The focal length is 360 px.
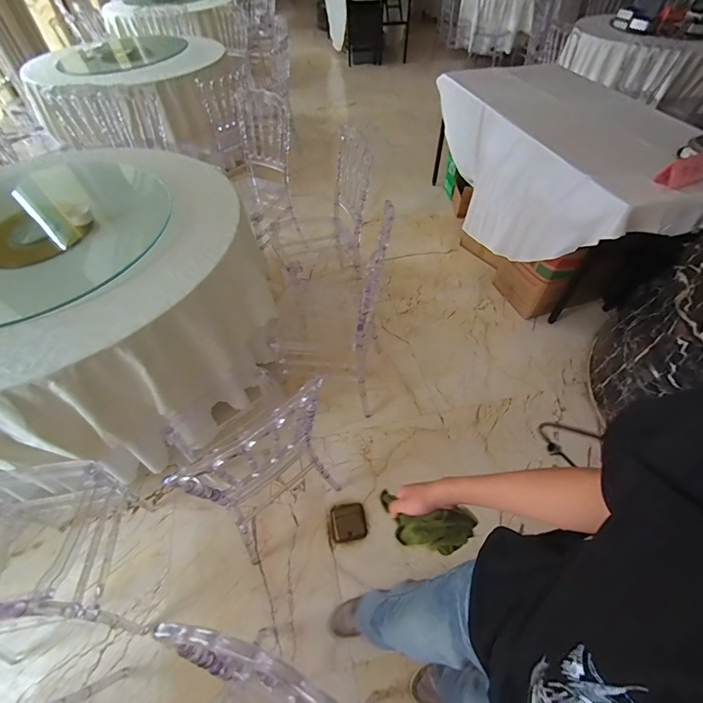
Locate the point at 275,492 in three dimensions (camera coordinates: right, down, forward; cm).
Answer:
(-34.4, 64.0, 164.6)

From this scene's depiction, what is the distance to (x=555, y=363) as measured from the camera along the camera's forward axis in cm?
209.4

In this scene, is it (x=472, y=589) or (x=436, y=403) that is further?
(x=436, y=403)

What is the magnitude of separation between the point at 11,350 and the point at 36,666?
4.224 ft

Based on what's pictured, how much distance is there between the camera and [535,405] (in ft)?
6.32

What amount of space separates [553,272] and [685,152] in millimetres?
849

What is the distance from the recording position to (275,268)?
2478 millimetres

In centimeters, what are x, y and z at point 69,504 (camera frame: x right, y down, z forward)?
(-112.9, 61.1, 144.9)

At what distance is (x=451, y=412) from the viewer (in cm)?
189.0

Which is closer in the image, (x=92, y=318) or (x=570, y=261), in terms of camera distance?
(x=92, y=318)

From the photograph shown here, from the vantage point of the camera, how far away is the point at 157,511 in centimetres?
162.7

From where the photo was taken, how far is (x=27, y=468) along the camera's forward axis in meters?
1.27

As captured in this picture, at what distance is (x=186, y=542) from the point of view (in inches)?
59.59

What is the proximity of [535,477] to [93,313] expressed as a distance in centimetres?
123.5

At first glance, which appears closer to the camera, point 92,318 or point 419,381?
point 92,318

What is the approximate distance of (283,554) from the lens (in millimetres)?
1497

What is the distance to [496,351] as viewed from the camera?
2175mm

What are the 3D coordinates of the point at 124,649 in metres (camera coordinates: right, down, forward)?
(-0.829, 1.091, 1.325)

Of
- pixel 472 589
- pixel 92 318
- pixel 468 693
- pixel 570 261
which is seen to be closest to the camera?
pixel 472 589

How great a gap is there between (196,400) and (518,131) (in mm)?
2251

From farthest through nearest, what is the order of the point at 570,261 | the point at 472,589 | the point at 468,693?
the point at 570,261 > the point at 468,693 > the point at 472,589

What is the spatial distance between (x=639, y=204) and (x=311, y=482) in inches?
76.49

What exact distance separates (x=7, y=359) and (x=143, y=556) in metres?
0.97
